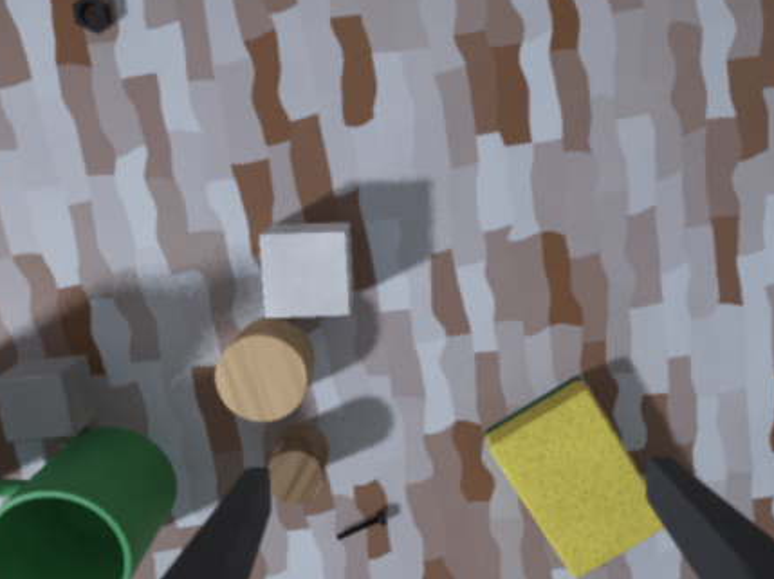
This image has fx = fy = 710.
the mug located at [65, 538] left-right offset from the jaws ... Left: 20.8 centimetres
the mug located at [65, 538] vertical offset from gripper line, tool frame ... Down: 16.5 centimetres
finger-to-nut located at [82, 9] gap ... 35.3 centimetres
